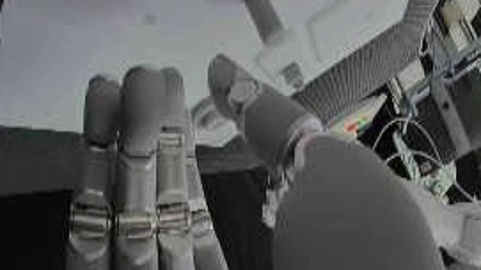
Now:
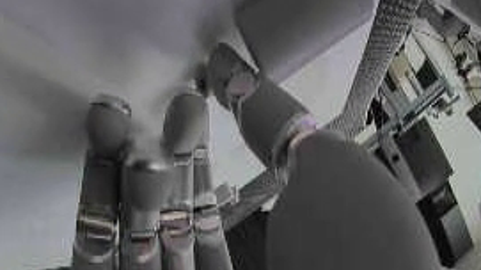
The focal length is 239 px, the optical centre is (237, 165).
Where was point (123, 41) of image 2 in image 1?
out of view
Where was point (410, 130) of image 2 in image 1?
[461, 79]
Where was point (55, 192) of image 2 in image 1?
[204, 13]
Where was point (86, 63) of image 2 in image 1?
out of view
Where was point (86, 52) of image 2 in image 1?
out of view
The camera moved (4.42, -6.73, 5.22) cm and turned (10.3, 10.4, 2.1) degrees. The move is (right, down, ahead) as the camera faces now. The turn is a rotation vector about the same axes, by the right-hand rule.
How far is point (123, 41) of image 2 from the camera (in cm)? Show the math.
Same point in image 1: out of view, so can't triangulate
Depth ~ 7.4 cm
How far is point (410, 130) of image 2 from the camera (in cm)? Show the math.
Same point in image 1: (461, 79)
Lens distortion: too large to triangulate
Depth ~ 109.3 cm
